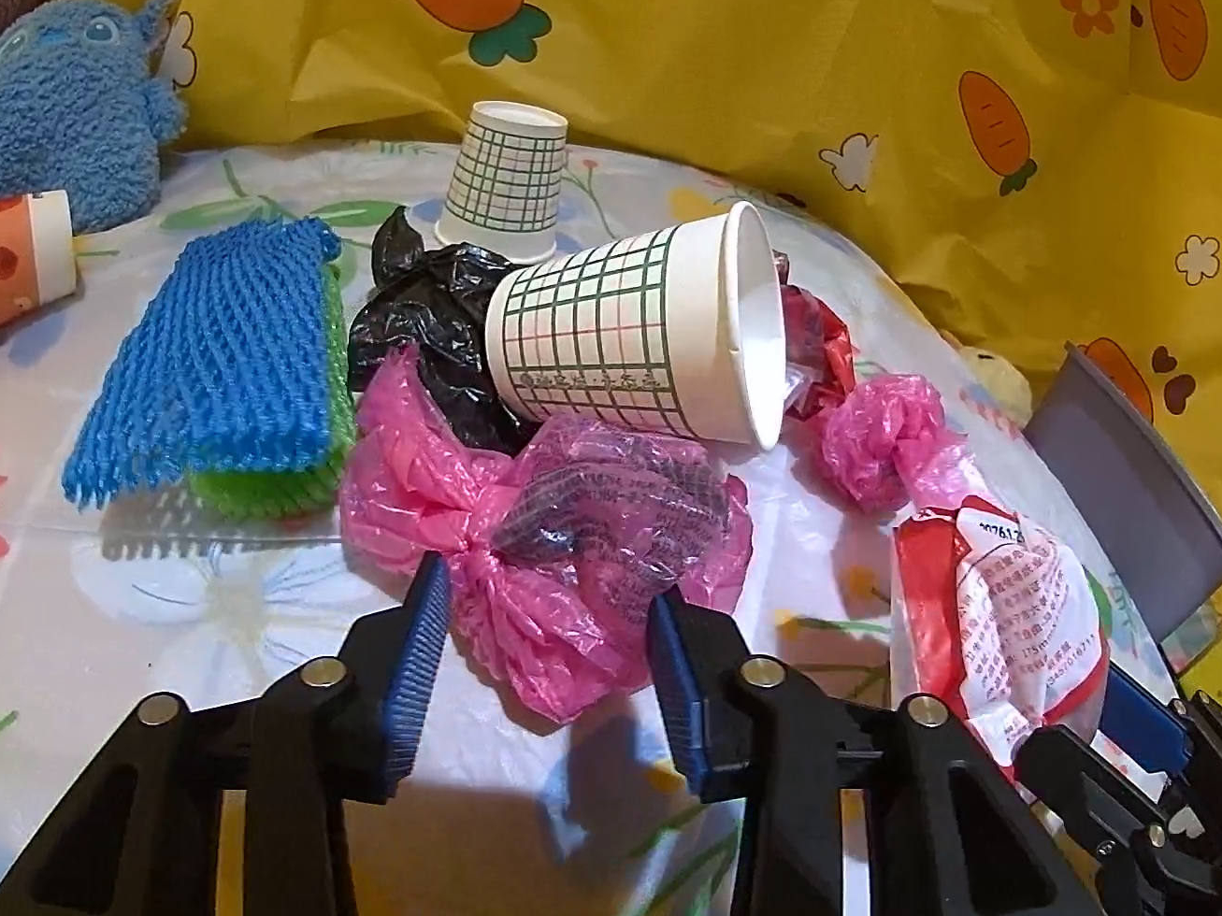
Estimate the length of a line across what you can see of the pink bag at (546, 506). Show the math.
Actual size ~ 6.3 cm
Opposite edges: (490, 674), (577, 416)
Size in pixels = sqrt((577 - 490)**2 + (674 - 416)**2) = 272 px
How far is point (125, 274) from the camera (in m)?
0.221
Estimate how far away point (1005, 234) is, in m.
0.491
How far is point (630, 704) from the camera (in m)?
0.137
